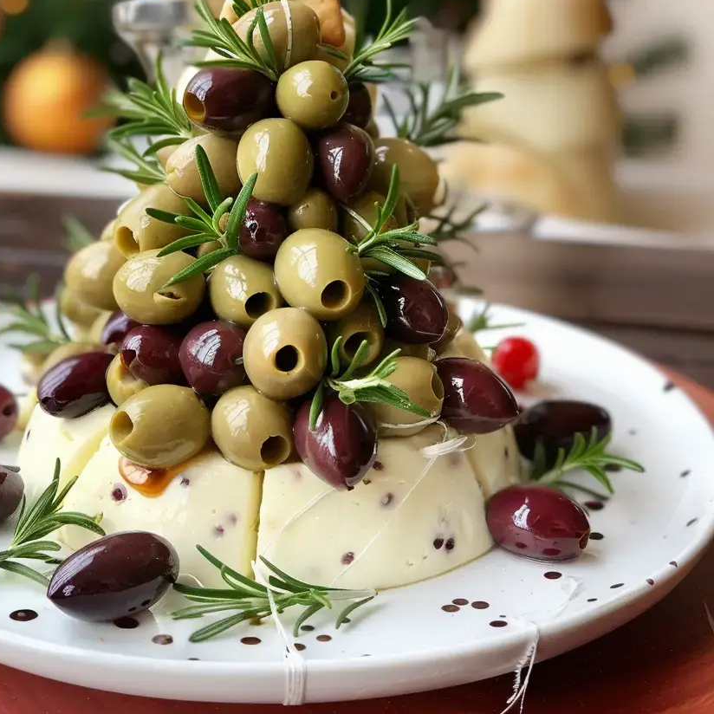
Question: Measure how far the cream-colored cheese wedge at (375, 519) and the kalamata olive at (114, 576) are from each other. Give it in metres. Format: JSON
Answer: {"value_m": 0.060}

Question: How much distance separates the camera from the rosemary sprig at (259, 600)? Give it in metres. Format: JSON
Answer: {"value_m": 0.299}

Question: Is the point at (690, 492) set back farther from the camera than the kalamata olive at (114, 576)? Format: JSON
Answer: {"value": true}

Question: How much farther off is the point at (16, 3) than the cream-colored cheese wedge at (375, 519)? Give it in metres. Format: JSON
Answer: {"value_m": 0.570}

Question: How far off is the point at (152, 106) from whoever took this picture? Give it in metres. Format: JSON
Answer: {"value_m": 0.343}

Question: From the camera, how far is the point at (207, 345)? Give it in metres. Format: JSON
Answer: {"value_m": 0.313}

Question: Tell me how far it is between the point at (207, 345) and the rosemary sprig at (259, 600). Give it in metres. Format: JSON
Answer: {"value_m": 0.054}

